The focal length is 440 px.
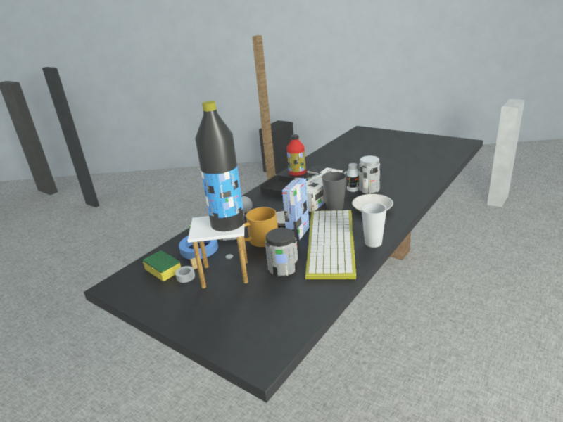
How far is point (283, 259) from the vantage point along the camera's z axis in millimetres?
1132

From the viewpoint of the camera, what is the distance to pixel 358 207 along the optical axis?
4.789 feet

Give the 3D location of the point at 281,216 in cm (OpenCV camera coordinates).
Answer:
(0.1, 1.7, 144.3)

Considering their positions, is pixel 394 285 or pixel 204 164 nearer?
pixel 204 164

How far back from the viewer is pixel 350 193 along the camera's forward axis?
1.571 metres

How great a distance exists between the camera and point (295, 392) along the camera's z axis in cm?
197.0

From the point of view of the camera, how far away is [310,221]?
141.4 cm

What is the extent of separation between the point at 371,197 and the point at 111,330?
171.4 centimetres

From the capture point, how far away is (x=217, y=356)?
0.932 m

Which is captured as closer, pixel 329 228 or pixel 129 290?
pixel 129 290

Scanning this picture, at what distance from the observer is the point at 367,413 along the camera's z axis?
184.5 cm

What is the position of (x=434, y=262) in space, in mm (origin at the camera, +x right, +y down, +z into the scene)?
(957, 323, 2745)

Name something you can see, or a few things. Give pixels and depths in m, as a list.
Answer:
- bottle (296, 156): 1.722 m
- cup (334, 190): 1.417 m
- jar (369, 174): 1.511 m
- sponge (161, 265): 1.198 m

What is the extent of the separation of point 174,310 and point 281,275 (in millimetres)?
282

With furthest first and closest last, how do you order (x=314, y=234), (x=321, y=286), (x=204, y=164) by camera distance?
(x=314, y=234), (x=321, y=286), (x=204, y=164)

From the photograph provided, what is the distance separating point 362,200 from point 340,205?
0.091m

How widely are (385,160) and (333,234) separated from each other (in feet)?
2.154

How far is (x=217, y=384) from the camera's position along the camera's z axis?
80.48 inches
